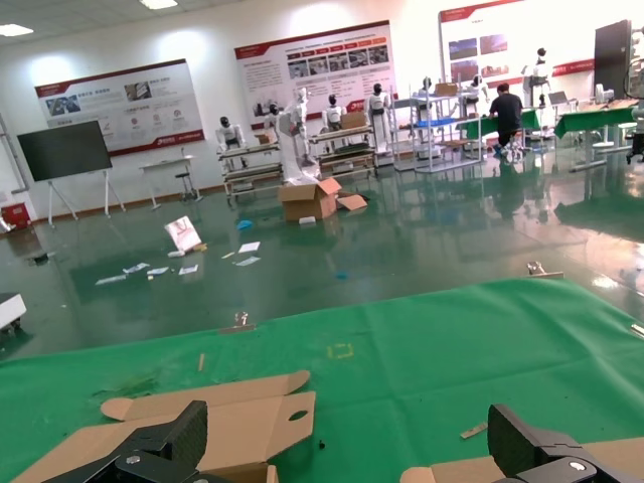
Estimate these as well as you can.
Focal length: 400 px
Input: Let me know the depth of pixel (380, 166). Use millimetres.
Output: About 6691 mm.
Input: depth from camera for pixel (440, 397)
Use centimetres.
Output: It's roughly 49.2 cm from the lens.
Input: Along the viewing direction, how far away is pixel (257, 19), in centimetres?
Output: 577.7 cm.
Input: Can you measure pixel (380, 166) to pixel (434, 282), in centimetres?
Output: About 433.1 cm.
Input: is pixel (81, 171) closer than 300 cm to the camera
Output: no
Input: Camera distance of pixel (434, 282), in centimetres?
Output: Depth: 266.0 cm.
